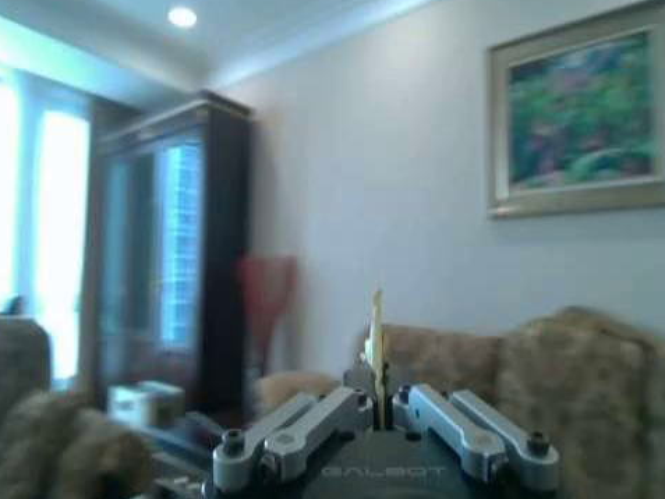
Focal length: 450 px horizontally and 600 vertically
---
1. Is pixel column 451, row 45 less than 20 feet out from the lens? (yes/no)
yes
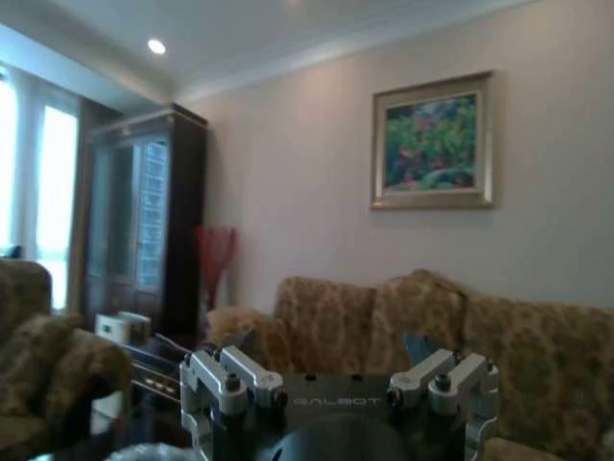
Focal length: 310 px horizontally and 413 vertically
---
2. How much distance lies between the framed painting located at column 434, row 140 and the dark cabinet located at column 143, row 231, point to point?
about 9.0 feet
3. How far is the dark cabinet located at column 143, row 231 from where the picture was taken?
about 10.2 feet
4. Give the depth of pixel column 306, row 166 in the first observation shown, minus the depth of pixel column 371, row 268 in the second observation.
2.5 feet
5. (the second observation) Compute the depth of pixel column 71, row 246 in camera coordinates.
about 12.5 feet
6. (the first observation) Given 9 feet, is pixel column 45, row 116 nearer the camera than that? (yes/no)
no
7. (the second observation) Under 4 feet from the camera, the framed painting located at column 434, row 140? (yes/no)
no
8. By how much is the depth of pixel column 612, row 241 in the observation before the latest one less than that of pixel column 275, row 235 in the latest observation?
2.9 feet
